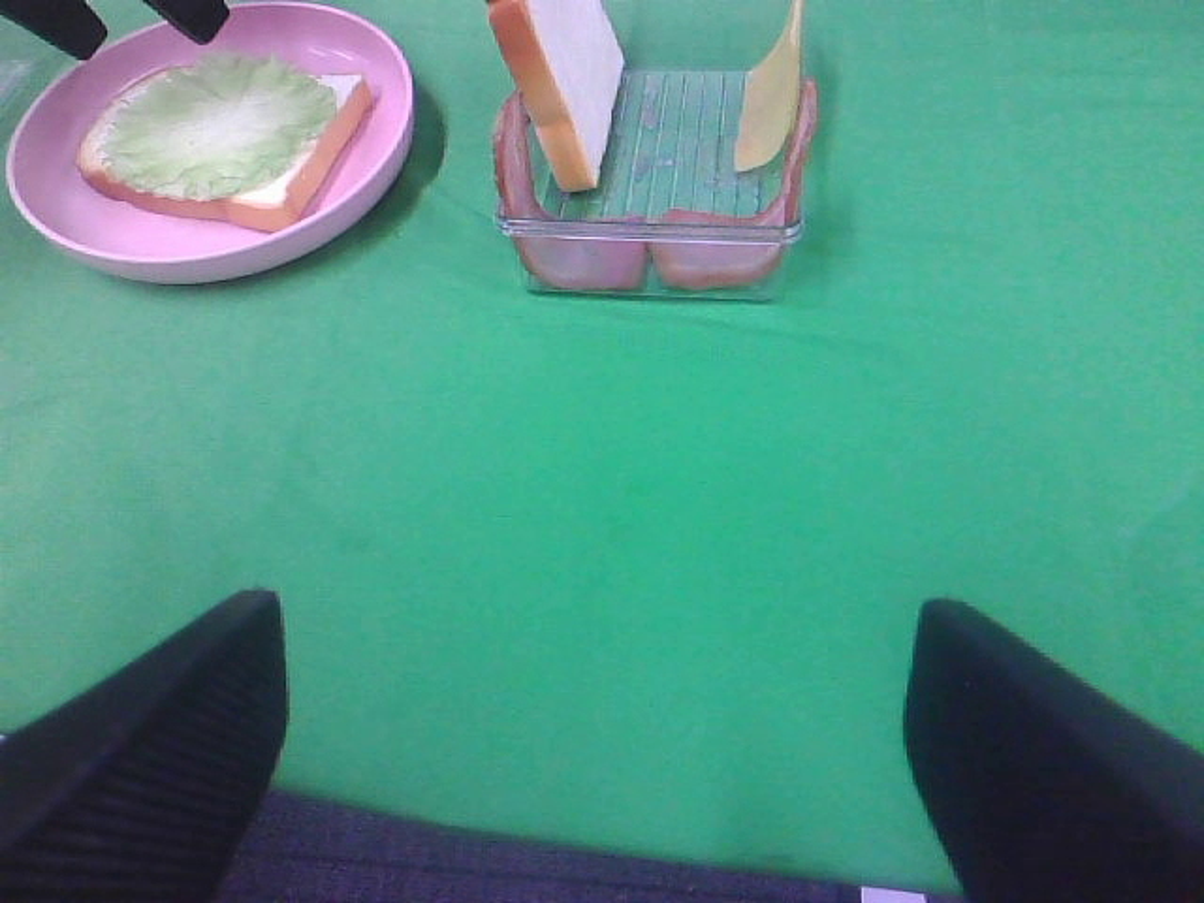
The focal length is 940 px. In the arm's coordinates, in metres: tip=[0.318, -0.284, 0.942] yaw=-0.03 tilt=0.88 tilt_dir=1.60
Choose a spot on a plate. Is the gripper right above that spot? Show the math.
Plate: pixel (132, 243)
Where the gripper would land: (634, 836)
Offset right in the image ≈ -0.243 m
Offset up in the image ≈ 0.277 m
Image right, in the arm's axes = (cos(yaw), sin(yaw)) = (cos(-0.03), sin(-0.03)) = (1.000, -0.030)
Image up, in the arm's axes = (-sin(yaw), cos(yaw)) = (0.030, 1.000)
Move = offset right · image right + offset up · image up = -0.243 · (1.000, -0.030) + 0.277 · (0.030, 1.000) = (-0.235, 0.284) m
New position = tip + move = (0.318, -0.284) + (-0.235, 0.284) = (0.083, 0.000) m
Distance to move = √((-0.235)² + 0.284²) = 0.369 m
Lined up (within 0.02 m)? 0.369 ≥ 0.02, so no
